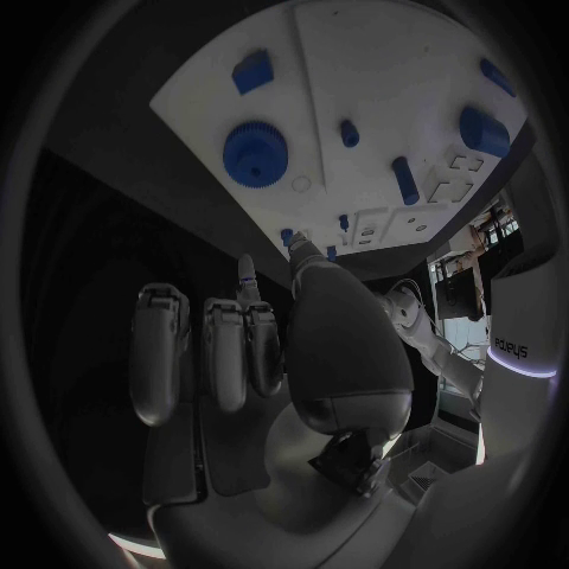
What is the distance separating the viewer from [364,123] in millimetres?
91

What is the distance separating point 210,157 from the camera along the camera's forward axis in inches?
5.01

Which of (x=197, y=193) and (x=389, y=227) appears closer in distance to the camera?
(x=197, y=193)

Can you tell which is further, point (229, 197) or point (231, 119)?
point (229, 197)

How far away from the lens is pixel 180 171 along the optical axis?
141mm

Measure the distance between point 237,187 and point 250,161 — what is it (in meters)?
0.058

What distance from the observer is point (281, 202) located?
201 millimetres

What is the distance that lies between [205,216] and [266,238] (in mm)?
119

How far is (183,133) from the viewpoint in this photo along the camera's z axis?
0.323ft

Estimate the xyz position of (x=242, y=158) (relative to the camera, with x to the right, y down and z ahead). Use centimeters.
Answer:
(-3.2, -8.4, 11.5)

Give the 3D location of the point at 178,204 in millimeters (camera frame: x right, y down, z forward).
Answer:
(-144, -89, 185)

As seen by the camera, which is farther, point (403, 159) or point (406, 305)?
point (406, 305)

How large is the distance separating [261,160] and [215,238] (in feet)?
0.649

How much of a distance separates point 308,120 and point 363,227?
0.619 ft

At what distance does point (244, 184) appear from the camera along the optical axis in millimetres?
145

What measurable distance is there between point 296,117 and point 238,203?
0.118 meters

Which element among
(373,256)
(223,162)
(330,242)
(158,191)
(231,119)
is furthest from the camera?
(373,256)

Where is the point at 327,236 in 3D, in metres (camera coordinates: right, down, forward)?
(0.090, -0.073, 0.293)

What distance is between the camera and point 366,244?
0.311 meters

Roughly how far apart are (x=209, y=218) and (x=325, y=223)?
189mm

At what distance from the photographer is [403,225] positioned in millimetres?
235

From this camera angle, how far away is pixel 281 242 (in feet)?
1.005

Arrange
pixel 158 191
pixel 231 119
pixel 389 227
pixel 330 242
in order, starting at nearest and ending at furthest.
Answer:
pixel 231 119, pixel 158 191, pixel 389 227, pixel 330 242
